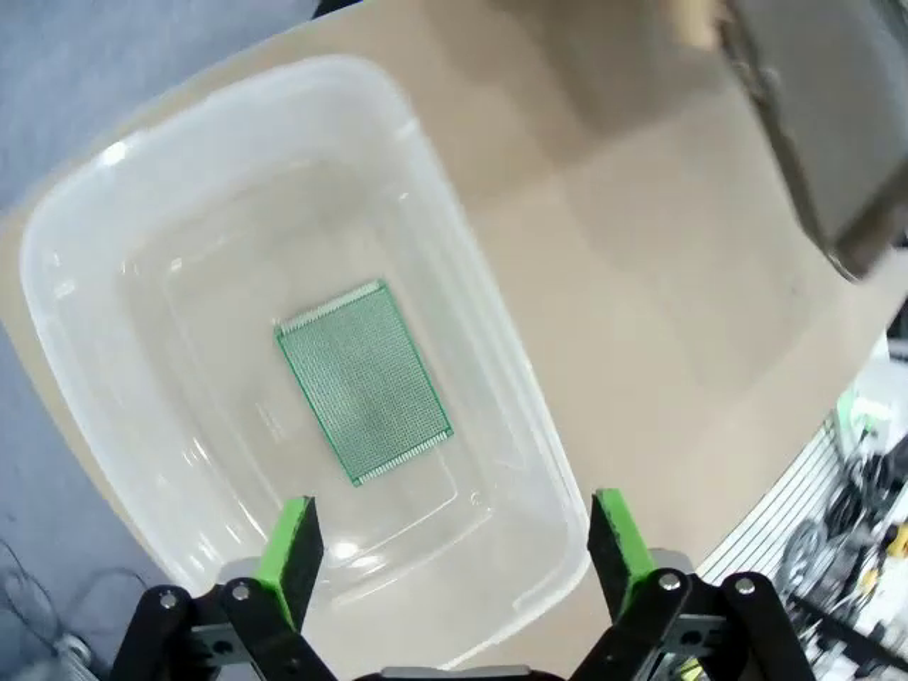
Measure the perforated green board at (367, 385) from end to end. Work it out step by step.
Real size ≈ 12.0 cm
Opposite edges: (326, 302), (405, 459)
Size in pixels = √((405 − 326)² + (459 − 302)²) = 176 px
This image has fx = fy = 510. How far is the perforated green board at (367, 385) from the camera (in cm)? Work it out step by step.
Depth = focal length × real size ÷ size in pixels = 510 × 12.0 ÷ 176 = 34.8 cm
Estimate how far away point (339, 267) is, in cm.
32.4
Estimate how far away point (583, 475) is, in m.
0.402
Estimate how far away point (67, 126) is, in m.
0.875
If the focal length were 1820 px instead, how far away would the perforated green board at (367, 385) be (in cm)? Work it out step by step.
Depth = focal length × real size ÷ size in pixels = 1820 × 12.0 ÷ 176 = 124.1 cm
